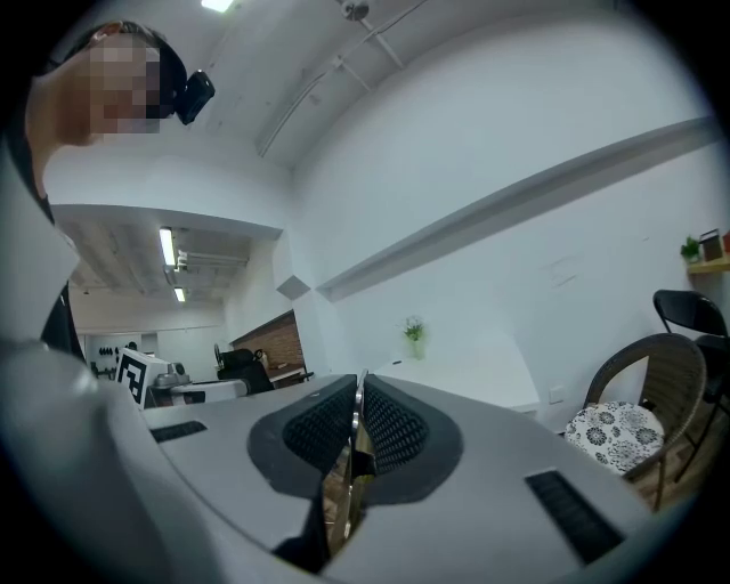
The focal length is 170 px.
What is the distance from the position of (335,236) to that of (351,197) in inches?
13.67

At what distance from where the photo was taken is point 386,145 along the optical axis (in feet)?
3.583

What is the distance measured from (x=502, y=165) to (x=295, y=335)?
268.4 cm

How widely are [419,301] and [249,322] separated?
367.0 cm

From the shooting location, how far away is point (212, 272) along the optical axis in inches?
151.47

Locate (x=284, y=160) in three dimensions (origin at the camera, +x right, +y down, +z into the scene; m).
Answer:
(-1.056, -1.728, 1.843)

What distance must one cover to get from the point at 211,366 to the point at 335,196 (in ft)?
23.259

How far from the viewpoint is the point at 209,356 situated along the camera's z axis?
4754 mm

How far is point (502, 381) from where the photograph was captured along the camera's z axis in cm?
48.7

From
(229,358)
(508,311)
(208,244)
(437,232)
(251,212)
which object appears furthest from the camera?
(208,244)

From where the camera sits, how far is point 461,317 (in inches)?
37.87

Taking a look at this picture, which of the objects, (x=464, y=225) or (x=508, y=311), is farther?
(x=464, y=225)

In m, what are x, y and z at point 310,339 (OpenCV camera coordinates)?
(-0.534, 0.483, 1.642)

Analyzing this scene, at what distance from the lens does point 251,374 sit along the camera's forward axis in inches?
56.38

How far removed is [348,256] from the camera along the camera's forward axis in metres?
1.329

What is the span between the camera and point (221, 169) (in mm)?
1315

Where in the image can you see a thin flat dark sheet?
(345, 485)

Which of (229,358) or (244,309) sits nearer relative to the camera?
(229,358)
